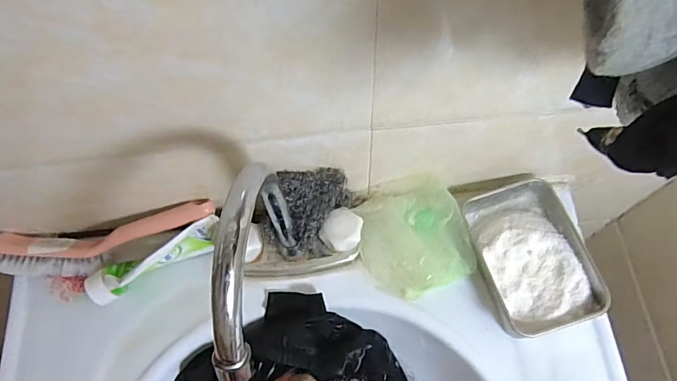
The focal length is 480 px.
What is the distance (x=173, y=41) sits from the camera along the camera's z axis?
11.17 inches

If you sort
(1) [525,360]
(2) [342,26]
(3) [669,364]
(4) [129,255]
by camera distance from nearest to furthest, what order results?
(2) [342,26] → (1) [525,360] → (4) [129,255] → (3) [669,364]

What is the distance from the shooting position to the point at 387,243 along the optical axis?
49.9 centimetres

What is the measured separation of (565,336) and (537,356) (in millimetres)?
33

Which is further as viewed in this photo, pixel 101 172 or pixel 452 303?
pixel 452 303

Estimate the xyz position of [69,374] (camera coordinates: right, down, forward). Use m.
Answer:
(-0.271, 0.186, 0.472)

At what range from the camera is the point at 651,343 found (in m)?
0.624

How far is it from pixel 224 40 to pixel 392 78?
0.116 m

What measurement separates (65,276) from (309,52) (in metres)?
0.369

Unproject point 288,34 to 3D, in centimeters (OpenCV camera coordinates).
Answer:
(-3.0, -9.2, 29.4)

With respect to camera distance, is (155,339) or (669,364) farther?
(669,364)

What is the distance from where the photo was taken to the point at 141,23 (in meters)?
0.272

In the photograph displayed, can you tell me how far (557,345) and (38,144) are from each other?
485 millimetres

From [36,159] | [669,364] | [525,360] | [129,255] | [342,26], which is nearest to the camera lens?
[342,26]

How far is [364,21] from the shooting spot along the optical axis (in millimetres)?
291

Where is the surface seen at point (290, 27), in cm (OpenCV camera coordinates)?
(-2.8, -9.4, 28.9)

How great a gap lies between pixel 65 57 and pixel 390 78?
20.2cm

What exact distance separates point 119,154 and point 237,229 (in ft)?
0.598

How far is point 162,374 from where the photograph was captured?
0.477 m

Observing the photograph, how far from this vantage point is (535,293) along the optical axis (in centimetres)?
46.1

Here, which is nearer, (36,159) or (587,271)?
(36,159)

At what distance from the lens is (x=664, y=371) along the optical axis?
1.981 ft

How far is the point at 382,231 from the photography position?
50.3cm
